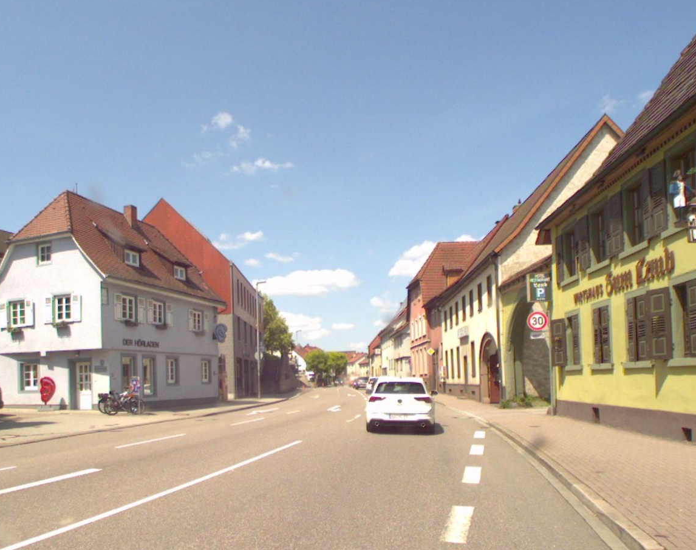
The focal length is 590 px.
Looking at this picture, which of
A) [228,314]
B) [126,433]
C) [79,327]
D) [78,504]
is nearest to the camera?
[78,504]

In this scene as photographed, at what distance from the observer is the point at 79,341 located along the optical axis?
78.8 feet

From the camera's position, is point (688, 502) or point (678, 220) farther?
point (678, 220)

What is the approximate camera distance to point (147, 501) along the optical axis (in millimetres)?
6594

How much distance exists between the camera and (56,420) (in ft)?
65.9

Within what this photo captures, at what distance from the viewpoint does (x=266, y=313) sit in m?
64.9

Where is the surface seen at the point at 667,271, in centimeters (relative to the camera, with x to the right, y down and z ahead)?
(606, 4, 1266)

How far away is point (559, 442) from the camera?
40.2 ft

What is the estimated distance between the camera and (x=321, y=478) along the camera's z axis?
842 cm

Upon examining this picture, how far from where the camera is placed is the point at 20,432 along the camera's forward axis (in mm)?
16524

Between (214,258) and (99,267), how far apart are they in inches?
689

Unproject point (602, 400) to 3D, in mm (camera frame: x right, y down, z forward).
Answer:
(6250, 3202, 15587)

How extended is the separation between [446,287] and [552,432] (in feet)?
89.0

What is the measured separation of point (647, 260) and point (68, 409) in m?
22.2

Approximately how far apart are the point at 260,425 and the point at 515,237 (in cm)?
1356

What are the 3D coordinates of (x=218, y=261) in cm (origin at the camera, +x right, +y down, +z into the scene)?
(-941, -86, 4165)

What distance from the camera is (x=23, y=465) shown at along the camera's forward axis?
9.74m

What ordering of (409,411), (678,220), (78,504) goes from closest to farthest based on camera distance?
(78,504) → (678,220) → (409,411)

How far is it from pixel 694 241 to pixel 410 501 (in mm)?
6594

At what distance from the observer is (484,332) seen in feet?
92.3

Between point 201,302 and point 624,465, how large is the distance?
2534cm

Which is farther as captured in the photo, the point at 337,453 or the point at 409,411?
the point at 409,411

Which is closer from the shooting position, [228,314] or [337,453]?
[337,453]
